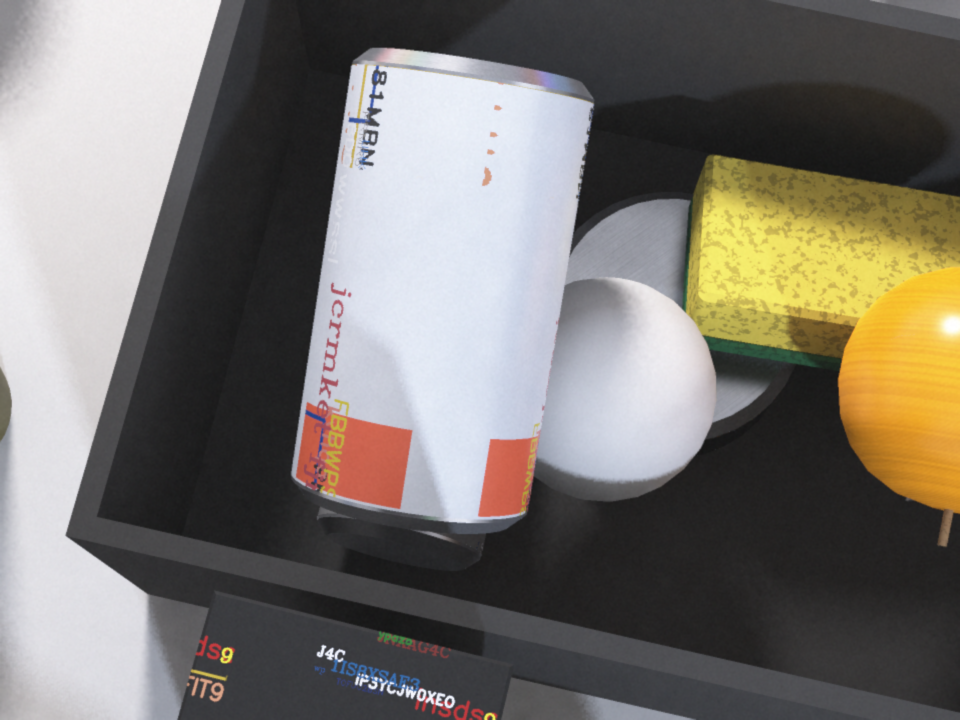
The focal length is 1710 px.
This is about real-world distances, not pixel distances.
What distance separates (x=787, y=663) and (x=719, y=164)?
16.4 centimetres

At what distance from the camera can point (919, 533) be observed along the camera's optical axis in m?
0.569

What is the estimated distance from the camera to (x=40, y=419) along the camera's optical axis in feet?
1.901

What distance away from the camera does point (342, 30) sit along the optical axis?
574 millimetres

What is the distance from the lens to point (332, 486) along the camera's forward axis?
1.463 ft

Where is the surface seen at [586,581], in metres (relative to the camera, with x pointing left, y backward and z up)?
(-0.035, -0.564, -0.073)

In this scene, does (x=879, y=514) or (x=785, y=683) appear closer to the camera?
(x=785, y=683)

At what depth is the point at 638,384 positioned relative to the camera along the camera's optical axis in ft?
1.570

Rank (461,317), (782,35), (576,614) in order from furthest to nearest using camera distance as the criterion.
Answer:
1. (576,614)
2. (782,35)
3. (461,317)

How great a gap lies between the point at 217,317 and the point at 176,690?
0.122 m

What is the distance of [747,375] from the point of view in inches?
21.50

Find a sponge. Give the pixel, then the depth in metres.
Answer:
(803,255), 0.520 metres

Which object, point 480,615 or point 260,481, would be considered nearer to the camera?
point 480,615

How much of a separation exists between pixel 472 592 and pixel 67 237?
0.617ft

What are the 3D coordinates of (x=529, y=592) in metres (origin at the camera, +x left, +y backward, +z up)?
(-0.016, -0.562, -0.077)

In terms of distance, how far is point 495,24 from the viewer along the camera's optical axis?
544mm

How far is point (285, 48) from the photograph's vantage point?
1.838ft

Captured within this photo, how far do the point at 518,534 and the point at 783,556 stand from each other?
0.088m

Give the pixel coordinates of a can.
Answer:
(440, 290)
